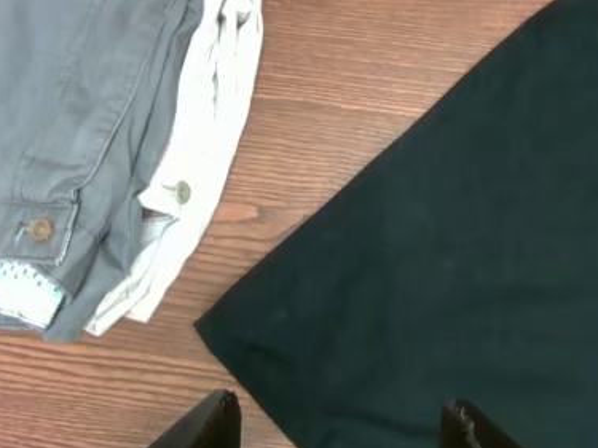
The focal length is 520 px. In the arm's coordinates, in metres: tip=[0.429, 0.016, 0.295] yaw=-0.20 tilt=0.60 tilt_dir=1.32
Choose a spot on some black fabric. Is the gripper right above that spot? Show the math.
Black fabric: at (573, 267)
Where the gripper would land: (326, 338)
Offset right in the picture: about 0.192 m
Offset up in the picture: about 0.056 m
Picture right, in the arm's axes = (cos(yaw), sin(yaw)) = (cos(-0.20), sin(-0.20)) = (0.980, -0.199)
Picture up, in the arm's axes = (-sin(yaw), cos(yaw)) = (0.199, 0.980)
Move = offset right * picture right + offset up * picture up = 0.192 * (0.980, -0.199) + 0.056 * (0.199, 0.980) = (0.199, 0.017) m
New position = tip + move = (0.429, 0.016) + (0.199, 0.017) = (0.628, 0.033) m
Length of the move = sqrt(0.199^2 + 0.017^2) = 0.200 m
Lined up (within 0.02 m)? 0.200 >= 0.02, so no
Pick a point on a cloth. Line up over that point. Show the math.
Cloth: at (179, 195)
Where the gripper would land: (326, 338)
Offset right in the picture: about -0.106 m
Offset up in the picture: about 0.101 m
Picture right, in the arm's axes = (cos(yaw), sin(yaw)) = (cos(-0.20), sin(-0.20)) = (0.980, -0.199)
Picture up, in the arm's axes = (-sin(yaw), cos(yaw)) = (0.199, 0.980)
Move = offset right * picture right + offset up * picture up = -0.106 * (0.980, -0.199) + 0.101 * (0.199, 0.980) = (-0.084, 0.120) m
New position = tip + move = (0.429, 0.016) + (-0.084, 0.120) = (0.345, 0.136) m
Length of the move = sqrt((-0.084)^2 + 0.120^2) = 0.146 m
Lined up already (within 0.02 m)? 0.146 >= 0.02, so no
